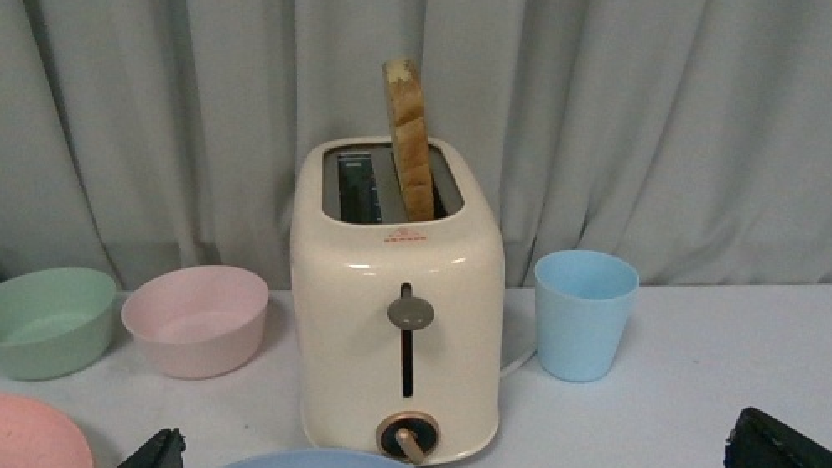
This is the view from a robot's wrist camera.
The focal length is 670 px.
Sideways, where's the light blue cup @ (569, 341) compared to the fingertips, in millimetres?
Right: 135 mm
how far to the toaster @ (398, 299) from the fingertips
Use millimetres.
253 mm
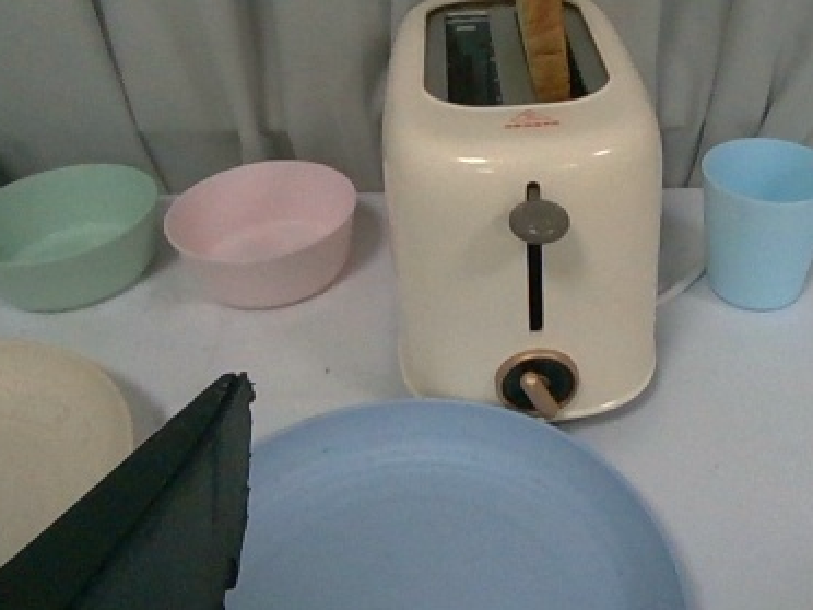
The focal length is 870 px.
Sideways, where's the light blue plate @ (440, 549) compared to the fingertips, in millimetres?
Left: 35 mm
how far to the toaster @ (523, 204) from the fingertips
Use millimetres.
253 mm
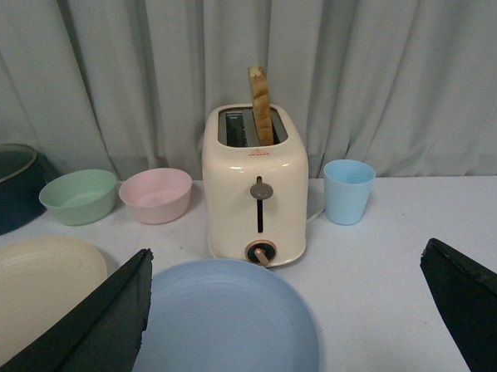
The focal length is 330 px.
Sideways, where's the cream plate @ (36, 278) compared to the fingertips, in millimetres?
Left: 282 mm
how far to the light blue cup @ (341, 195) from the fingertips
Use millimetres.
407 mm
